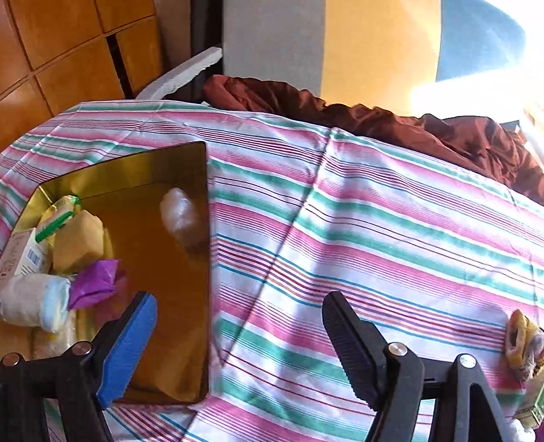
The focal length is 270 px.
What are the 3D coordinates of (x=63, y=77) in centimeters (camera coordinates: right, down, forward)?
(-75.9, -55.3, 66.9)

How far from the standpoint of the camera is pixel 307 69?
0.803m

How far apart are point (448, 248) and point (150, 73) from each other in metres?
1.379

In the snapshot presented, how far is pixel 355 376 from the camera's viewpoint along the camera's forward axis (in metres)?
0.077

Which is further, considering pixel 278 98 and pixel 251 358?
pixel 278 98

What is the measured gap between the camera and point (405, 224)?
0.287 meters

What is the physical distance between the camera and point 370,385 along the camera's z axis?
67mm

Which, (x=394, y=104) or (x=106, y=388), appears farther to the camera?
(x=394, y=104)

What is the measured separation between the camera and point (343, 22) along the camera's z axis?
0.659 m

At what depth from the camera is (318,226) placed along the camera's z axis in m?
0.294

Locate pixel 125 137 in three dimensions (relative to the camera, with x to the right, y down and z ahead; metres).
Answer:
(-0.269, -0.158, 0.429)

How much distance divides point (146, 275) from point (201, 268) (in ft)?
0.193

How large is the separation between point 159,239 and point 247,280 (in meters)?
0.112

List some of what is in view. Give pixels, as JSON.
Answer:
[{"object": "crumpled yellow wrapper", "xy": [524, 339]}, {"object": "small green box", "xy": [542, 396]}]

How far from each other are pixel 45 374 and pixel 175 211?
0.213 m

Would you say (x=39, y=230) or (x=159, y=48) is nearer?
(x=39, y=230)

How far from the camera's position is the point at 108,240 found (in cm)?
27.7

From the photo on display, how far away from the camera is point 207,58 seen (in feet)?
2.582
